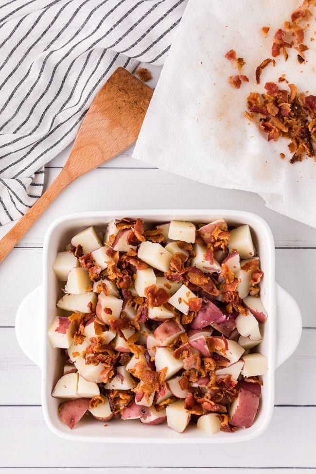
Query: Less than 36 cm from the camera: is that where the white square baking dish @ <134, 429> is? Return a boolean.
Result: False
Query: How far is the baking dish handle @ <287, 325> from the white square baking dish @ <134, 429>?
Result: Approx. 18.5 cm
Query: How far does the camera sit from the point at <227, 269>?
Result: Approx. 64.4 cm
